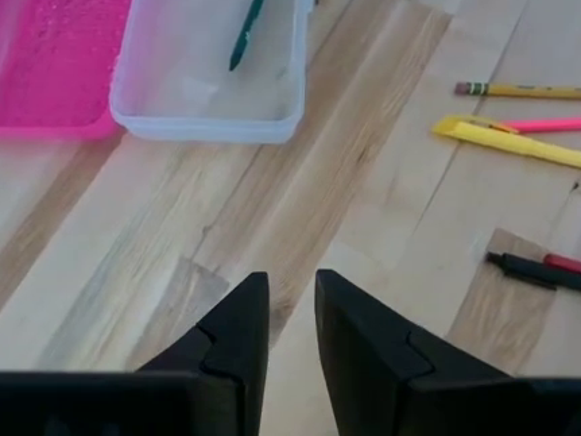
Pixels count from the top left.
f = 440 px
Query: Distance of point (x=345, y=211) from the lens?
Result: 11.7 inches.
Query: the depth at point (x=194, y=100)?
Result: 12.9 inches.
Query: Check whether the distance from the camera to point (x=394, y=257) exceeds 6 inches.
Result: Yep.
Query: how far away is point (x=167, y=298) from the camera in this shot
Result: 11.1 inches.
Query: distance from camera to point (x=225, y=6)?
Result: 14.0 inches.
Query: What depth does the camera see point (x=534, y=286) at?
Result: 10.9 inches.
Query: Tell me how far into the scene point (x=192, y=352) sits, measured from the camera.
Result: 2.5 inches.
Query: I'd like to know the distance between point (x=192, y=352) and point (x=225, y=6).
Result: 13.9 inches.
